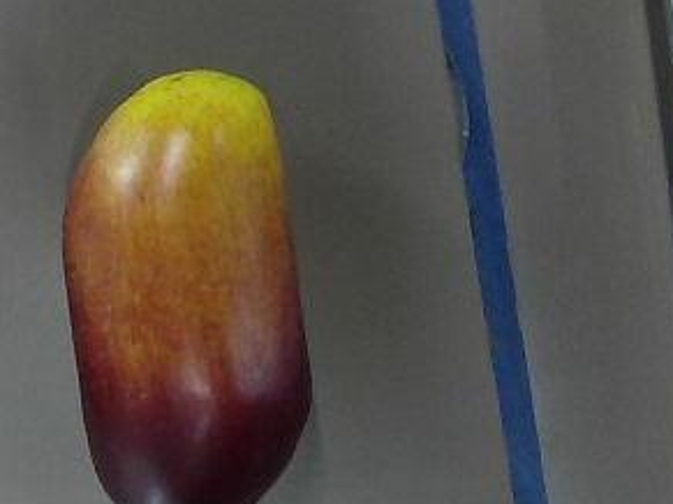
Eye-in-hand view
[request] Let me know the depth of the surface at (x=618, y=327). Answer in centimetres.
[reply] 34 cm
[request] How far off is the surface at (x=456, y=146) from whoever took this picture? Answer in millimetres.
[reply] 321 mm
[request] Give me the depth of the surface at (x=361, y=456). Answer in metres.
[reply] 0.34 m
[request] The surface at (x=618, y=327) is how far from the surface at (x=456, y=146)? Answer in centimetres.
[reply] 7 cm
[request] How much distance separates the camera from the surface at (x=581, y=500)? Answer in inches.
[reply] 14 in
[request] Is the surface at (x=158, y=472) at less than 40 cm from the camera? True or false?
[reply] True
